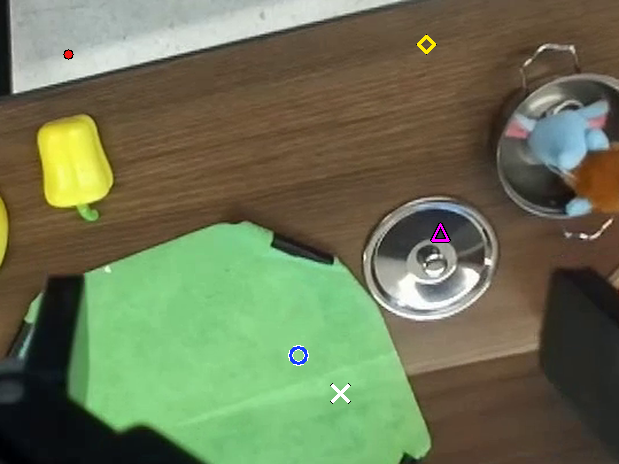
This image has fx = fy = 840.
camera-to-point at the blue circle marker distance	0.633 m.
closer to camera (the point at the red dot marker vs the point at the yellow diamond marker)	The point at the yellow diamond marker.
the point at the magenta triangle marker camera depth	0.615 m.
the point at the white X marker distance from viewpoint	0.649 m.
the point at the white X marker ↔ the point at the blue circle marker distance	0.046 m.
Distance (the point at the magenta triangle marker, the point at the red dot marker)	0.785 m.
